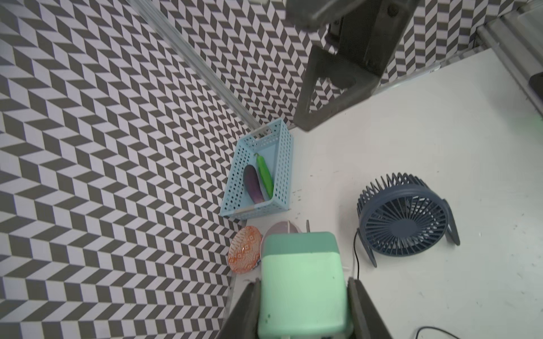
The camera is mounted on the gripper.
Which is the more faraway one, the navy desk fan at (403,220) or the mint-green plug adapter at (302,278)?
navy desk fan
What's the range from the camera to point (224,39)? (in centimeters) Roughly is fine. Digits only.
53
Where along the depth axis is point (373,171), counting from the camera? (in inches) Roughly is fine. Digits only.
18
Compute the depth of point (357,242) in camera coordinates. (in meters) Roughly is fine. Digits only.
0.40
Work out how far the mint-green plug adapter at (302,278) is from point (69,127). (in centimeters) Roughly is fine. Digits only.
49
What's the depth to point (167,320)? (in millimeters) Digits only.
61
